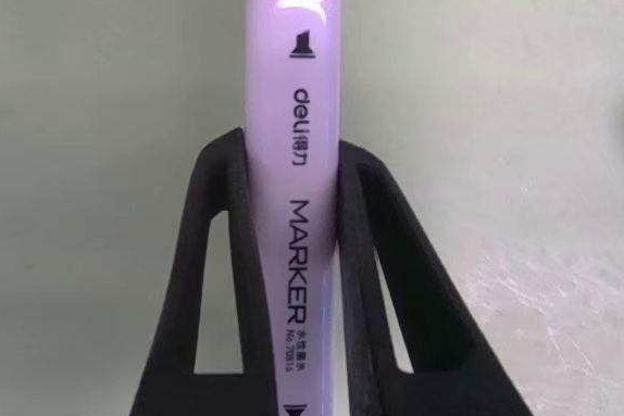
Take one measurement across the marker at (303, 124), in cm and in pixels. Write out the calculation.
Actual size ≈ 1.9 cm
Endpoints: (245, 124), (338, 125)
Size in pixels = √((338 - 245)² + (125 - 124)²) = 93 px
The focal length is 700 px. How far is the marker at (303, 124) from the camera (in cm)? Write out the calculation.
Distance = focal length × actual size / size in pixels = 700 × 1.9 / 93 = 14.3 cm
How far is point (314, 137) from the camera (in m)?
0.14
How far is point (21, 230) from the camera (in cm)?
16.1
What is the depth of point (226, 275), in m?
0.16
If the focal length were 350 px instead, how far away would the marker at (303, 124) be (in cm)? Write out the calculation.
Distance = focal length × actual size / size in pixels = 350 × 1.9 / 93 = 7.2 cm
